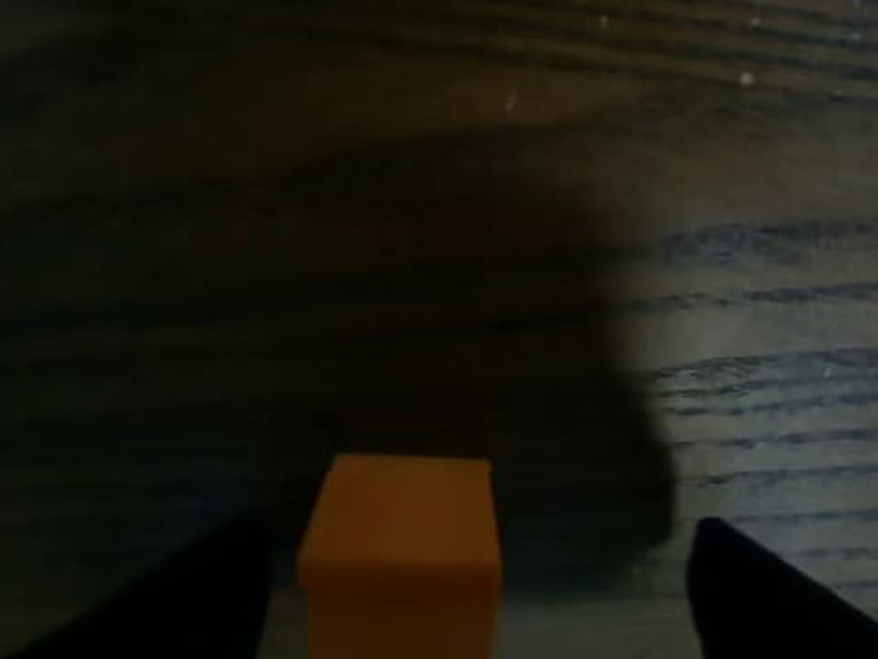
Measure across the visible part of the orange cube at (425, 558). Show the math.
Actual span: about 2.4 cm
Endpoints: (299, 558), (499, 558)
Apparent span = 499 - 299 = 200 px
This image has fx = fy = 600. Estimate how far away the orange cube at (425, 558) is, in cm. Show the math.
Depth = focal length * actual span / apparent span = 600 * 2.4 / 200 = 7.2 cm
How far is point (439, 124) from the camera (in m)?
0.083
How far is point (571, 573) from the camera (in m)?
0.105
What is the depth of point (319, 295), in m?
0.089
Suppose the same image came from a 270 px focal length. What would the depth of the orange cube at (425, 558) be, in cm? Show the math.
Depth = focal length * actual span / apparent span = 270 * 2.4 / 200 = 3.2 cm
